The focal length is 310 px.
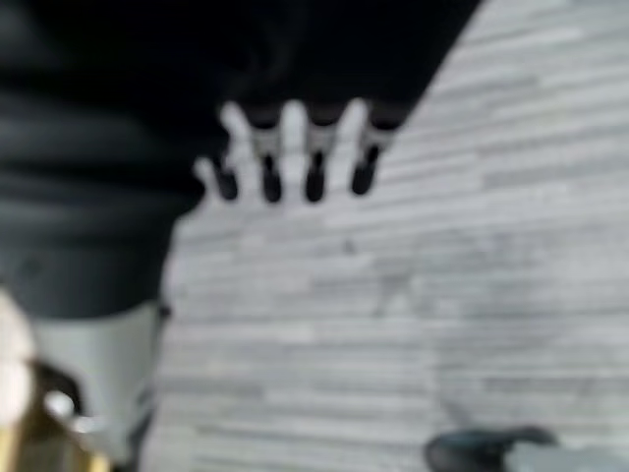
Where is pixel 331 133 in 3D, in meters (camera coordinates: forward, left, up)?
(0.116, -0.012, 0.044)

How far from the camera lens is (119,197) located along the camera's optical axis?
81 millimetres

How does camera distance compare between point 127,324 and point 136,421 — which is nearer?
point 127,324

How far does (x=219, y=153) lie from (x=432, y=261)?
494 mm

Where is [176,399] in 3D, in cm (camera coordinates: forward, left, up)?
(64.5, 25.5, -30.8)

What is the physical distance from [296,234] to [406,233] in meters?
0.20

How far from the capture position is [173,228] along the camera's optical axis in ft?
0.34

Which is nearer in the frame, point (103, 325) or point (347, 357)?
point (103, 325)

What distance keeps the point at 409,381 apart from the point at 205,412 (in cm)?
39.6

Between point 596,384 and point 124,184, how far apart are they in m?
0.59

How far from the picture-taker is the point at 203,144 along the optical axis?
0.07 metres

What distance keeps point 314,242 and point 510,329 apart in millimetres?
342

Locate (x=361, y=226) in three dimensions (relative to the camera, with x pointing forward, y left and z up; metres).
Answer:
(0.567, -0.113, 0.045)

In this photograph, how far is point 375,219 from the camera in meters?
0.56

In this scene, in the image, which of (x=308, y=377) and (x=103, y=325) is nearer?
(x=103, y=325)

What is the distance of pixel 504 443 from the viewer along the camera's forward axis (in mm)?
439

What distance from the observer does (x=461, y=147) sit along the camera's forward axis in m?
0.53

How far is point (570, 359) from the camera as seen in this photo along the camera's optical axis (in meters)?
0.43

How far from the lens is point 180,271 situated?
0.70 metres

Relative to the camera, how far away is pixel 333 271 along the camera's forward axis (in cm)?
57.1

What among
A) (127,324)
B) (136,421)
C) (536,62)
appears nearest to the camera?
(127,324)

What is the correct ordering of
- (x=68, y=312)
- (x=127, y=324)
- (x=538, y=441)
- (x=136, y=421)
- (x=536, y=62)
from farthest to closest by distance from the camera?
(x=536, y=62), (x=538, y=441), (x=136, y=421), (x=127, y=324), (x=68, y=312)

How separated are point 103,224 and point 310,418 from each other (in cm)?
55.0
